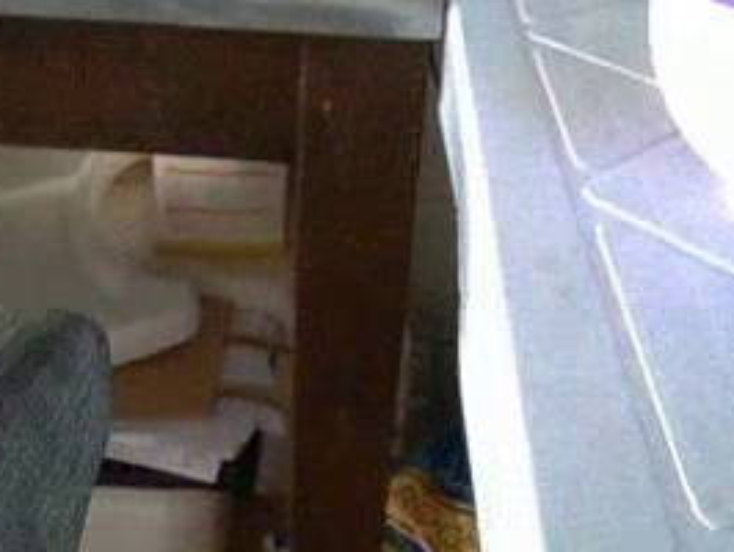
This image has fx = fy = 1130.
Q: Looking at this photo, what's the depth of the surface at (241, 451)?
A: It's about 988 millimetres away.
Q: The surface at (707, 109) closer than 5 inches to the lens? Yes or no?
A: no
